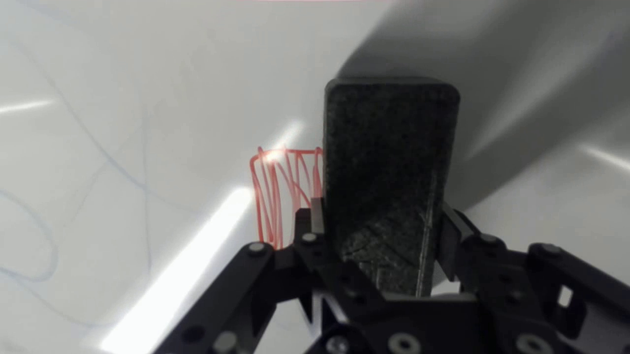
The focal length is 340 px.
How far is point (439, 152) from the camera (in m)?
0.13
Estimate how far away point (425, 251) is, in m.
0.15
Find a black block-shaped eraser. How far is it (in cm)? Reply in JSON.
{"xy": [391, 143], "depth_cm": 13.3}
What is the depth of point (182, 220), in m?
0.20
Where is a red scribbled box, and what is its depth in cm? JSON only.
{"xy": [268, 196], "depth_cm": 18.6}
